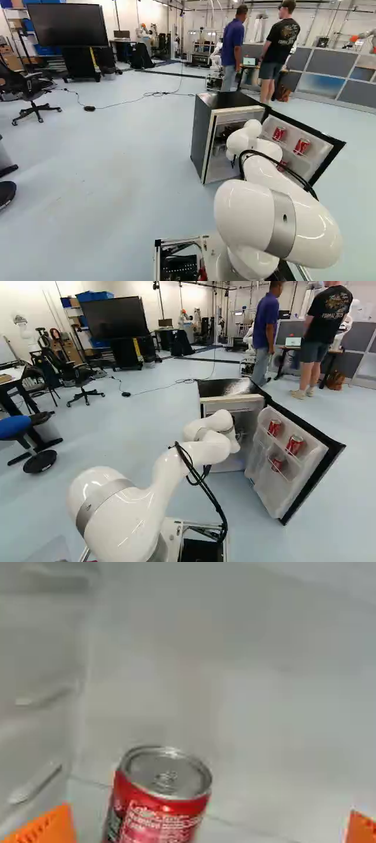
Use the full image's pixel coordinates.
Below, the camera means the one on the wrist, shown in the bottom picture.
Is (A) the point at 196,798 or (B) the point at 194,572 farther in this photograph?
(B) the point at 194,572

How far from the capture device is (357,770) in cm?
31.9

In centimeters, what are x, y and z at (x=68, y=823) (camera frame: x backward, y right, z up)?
(-17.1, -6.0, -6.1)

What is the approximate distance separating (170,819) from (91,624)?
8.10 inches

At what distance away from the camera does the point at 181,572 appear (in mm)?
300

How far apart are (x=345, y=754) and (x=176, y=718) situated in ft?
0.543

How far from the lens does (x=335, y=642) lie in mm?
294

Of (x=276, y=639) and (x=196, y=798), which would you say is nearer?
(x=196, y=798)

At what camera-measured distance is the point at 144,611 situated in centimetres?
31.3

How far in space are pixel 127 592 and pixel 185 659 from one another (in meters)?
0.074

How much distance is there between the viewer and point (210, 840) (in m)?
0.363

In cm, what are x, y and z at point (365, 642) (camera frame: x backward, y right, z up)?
(-29.0, 15.1, 5.1)

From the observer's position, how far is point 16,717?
24.4 centimetres

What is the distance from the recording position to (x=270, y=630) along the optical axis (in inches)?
11.81

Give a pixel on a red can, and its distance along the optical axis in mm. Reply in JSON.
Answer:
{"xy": [151, 836], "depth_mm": 184}

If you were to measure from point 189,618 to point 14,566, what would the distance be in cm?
14.1

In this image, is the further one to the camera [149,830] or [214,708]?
[214,708]

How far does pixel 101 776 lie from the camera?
36.1 centimetres
